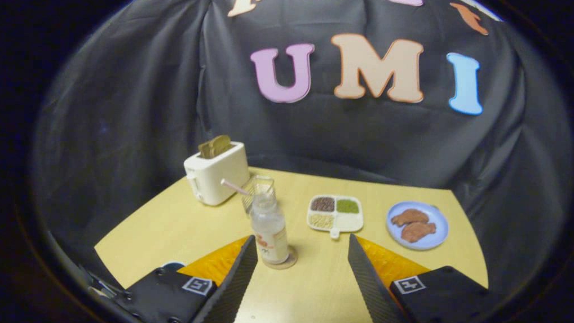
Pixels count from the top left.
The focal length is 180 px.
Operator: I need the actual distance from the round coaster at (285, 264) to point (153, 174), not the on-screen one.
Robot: 95.9 cm.
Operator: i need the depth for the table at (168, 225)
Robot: 48.0 cm.
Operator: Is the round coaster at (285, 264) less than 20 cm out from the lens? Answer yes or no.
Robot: No.
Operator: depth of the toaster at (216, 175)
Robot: 53.2 cm.
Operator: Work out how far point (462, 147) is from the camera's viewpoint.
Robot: 45.3 cm.
